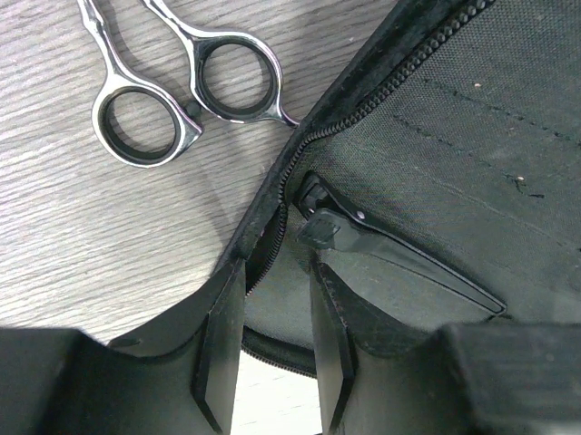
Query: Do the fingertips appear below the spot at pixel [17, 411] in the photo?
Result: No
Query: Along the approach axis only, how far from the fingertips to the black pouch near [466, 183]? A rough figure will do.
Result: 14 mm
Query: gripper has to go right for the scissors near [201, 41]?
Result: No
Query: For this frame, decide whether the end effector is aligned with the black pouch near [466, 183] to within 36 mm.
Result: No
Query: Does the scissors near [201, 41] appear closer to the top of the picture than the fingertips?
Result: Yes
